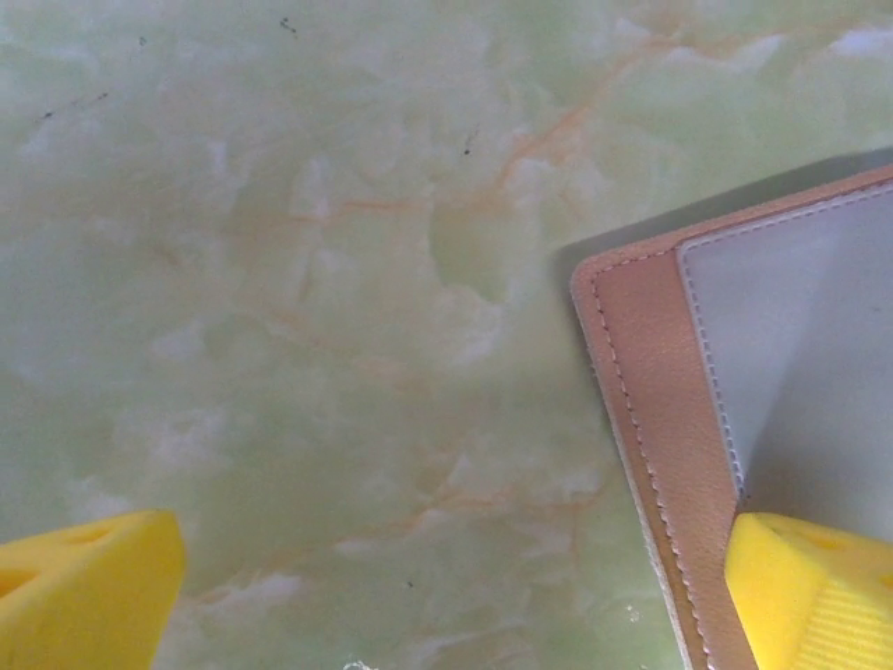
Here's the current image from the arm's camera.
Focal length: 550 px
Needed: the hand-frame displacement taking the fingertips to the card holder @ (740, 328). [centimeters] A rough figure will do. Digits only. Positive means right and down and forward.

[+5, -3, +2]

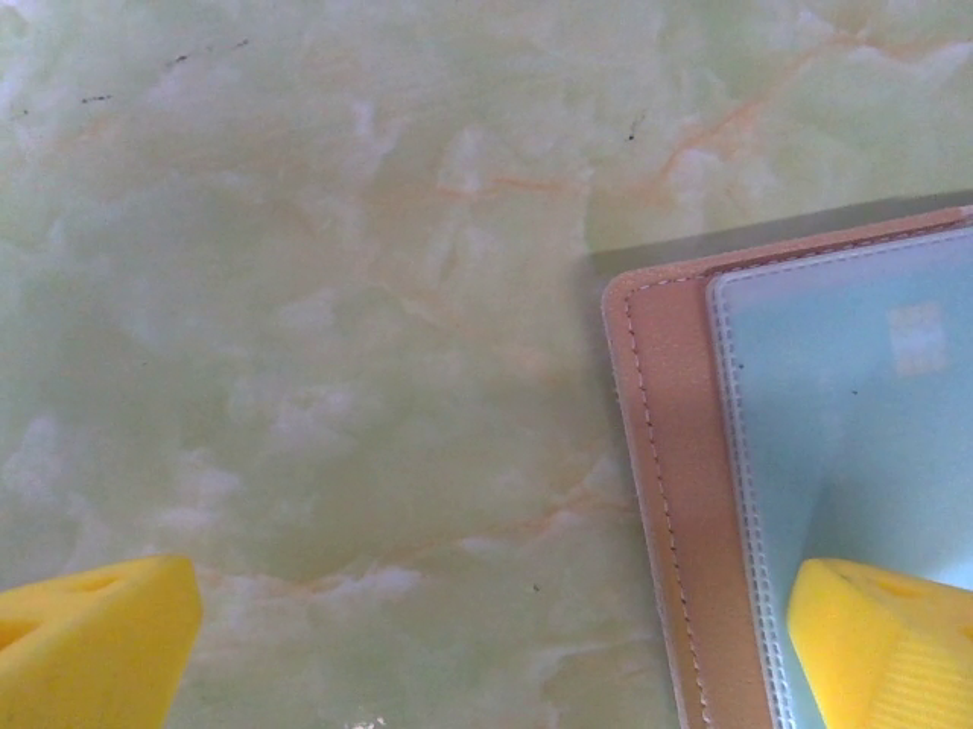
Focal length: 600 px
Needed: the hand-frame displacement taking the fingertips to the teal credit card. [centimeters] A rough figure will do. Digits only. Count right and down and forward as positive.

[+6, -3, +2]

